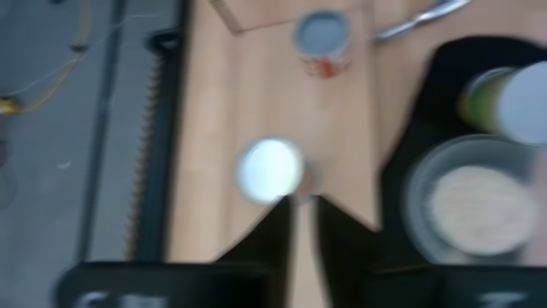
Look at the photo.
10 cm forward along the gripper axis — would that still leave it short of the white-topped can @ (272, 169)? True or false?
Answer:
true
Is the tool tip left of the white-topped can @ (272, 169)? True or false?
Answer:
false
